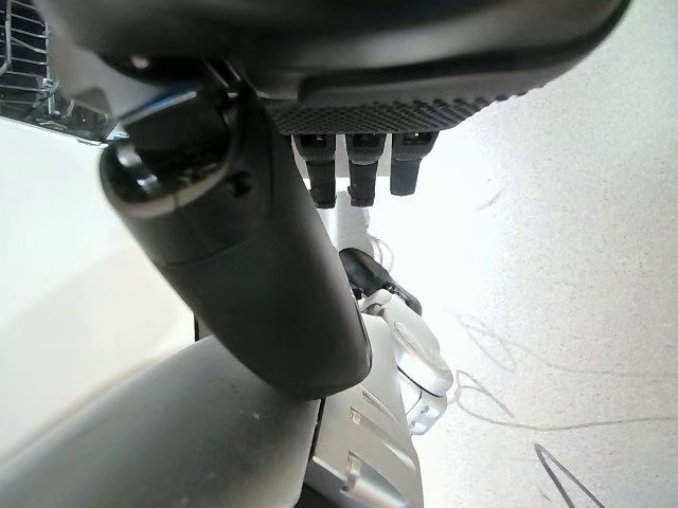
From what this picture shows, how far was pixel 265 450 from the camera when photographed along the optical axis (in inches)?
3.15

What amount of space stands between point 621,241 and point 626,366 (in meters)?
0.25

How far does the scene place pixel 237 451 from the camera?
0.07 meters

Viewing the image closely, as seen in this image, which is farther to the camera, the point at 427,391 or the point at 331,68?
the point at 427,391

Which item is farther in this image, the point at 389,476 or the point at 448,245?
the point at 448,245

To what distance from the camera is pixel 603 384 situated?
0.65 m

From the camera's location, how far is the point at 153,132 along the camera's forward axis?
0.158 ft

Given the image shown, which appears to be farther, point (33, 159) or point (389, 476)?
point (33, 159)

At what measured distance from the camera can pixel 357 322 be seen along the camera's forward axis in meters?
0.10

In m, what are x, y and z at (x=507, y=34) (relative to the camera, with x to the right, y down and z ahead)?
(0.023, -0.032, 0.044)

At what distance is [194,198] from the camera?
0.05 metres

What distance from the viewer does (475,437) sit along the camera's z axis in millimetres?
696

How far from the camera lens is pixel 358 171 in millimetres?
147

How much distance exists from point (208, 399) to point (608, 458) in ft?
2.96

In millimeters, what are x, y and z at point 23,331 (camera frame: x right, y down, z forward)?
(-337, 72, 341)

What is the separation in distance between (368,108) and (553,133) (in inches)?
28.99

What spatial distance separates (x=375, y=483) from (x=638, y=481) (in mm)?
887

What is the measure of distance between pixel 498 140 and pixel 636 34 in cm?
32.0

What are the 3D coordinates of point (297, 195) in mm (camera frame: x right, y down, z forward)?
(-8, -13, 61)

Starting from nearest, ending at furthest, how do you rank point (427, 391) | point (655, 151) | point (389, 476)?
point (389, 476) < point (427, 391) < point (655, 151)

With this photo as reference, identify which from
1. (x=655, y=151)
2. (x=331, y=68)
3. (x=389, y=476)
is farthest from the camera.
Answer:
(x=655, y=151)

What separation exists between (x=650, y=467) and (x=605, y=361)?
0.24 metres

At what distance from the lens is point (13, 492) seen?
2.19 inches
